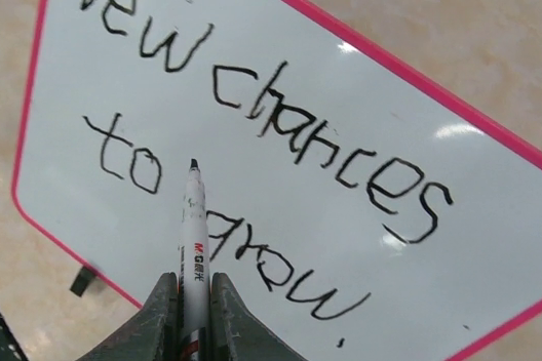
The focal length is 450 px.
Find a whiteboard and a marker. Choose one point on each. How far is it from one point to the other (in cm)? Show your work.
Whiteboard: pixel (408, 232), depth ≈ 24.8 cm
Marker: pixel (190, 255), depth ≈ 14.5 cm
Offset in the image plane ≈ 11.7 cm
Depth offset = 24.8 − 14.5 = 10.3 cm
Distance = √(offset in the image plane² + depth offset²) = √(11.7² + 10.3²) = 15.6 cm
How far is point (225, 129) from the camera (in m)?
0.271
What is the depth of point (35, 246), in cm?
43.2
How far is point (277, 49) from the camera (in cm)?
23.5
